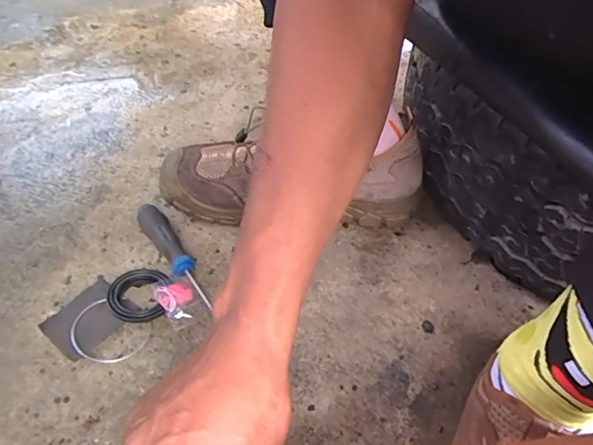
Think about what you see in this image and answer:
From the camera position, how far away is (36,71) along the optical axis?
719 mm

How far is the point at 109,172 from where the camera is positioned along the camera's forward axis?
0.568m

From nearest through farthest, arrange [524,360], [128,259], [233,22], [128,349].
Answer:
1. [524,360]
2. [128,349]
3. [128,259]
4. [233,22]

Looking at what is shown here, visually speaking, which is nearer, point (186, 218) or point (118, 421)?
point (118, 421)

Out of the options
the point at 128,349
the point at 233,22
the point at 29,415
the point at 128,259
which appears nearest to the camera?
the point at 29,415

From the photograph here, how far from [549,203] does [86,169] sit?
1.642ft

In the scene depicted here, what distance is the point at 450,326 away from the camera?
435 mm

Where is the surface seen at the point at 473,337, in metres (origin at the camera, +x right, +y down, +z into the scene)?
(0.163, 0.106, 0.430)

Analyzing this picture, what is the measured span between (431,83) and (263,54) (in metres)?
0.390

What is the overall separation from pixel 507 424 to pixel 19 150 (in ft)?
1.974

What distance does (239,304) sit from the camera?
28.7 centimetres

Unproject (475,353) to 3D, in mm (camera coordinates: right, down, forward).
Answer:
(160, 118, 419)

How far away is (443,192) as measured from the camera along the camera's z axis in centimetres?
48.5

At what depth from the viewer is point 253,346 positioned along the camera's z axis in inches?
10.71

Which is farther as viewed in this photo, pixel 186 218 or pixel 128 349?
pixel 186 218

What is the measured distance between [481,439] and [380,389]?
115mm

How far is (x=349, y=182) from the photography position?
314 mm

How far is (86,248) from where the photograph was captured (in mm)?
485

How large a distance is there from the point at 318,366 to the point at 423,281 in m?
0.143

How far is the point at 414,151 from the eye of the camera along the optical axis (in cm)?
46.8

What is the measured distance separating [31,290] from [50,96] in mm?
340

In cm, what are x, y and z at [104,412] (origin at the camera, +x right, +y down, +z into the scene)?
(-15.2, 15.1, 37.0)

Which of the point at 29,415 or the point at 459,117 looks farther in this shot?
the point at 459,117
